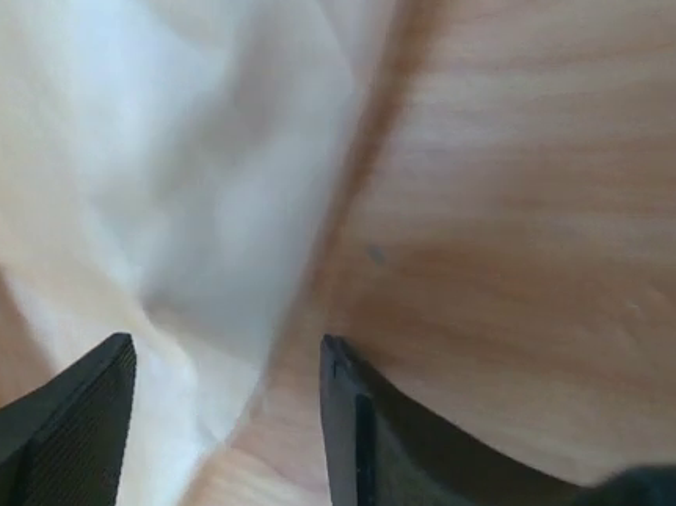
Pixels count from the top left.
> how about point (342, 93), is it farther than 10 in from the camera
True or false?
false
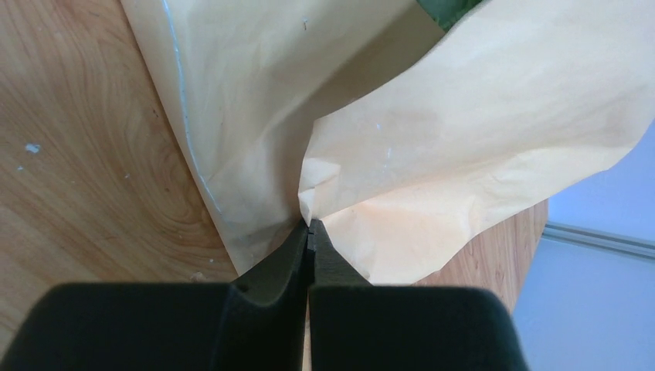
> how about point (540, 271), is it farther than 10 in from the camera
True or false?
true
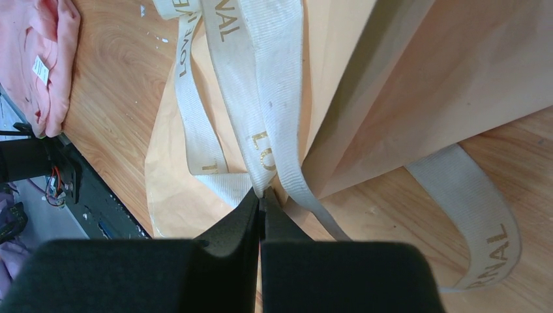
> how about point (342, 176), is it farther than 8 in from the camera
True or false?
false
